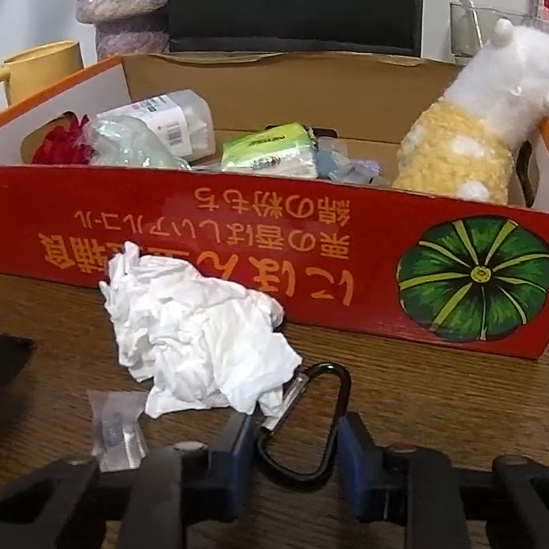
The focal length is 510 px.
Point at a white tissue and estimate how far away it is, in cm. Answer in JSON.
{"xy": [208, 344], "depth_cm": 18.1}
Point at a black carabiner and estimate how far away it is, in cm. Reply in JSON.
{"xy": [280, 474], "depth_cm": 16.4}
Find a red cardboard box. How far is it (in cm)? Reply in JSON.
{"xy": [353, 258], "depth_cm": 19.1}
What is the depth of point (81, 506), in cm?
7.4
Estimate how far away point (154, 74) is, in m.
0.397
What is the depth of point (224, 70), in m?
0.382
